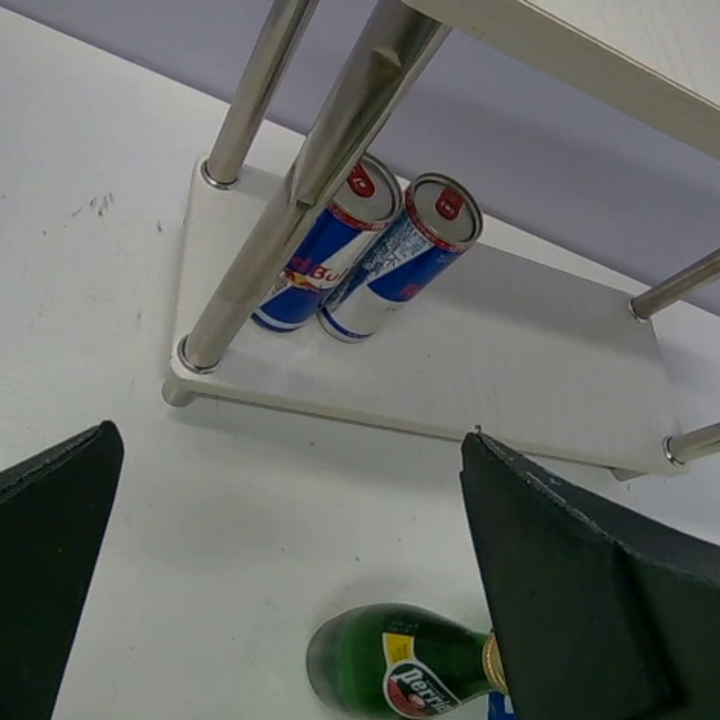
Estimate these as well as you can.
Input: left or right of the jaws: the shelf leg at (398, 42)
Output: right
Input: find the forward offset of the shelf leg at (398, 42) from the fingertips along the gripper's axis
Report lengths in inches. Number only.
Output: 5.0
Input: From this vantage point, how far off is the green bottle in inches? Number only.
Output: 12.9
